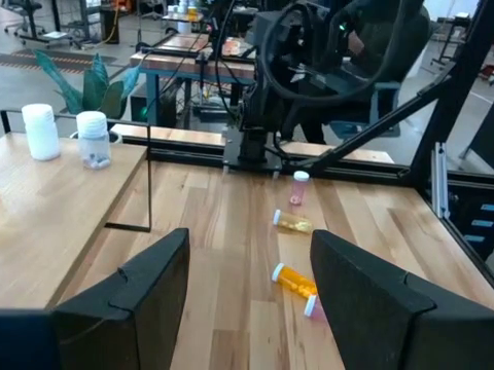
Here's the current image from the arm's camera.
If the image were mirrored left-to-right, which side would the white ribbed cap near [91, 119] be on relative to the orange medicine bottle near [291, 281], left or right?
right
From the camera's view, the space between the white ribbed cap near [91, 119] and the orange medicine bottle near [291, 281] lies on which side of the orange medicine bottle near [291, 281], right or left?
left
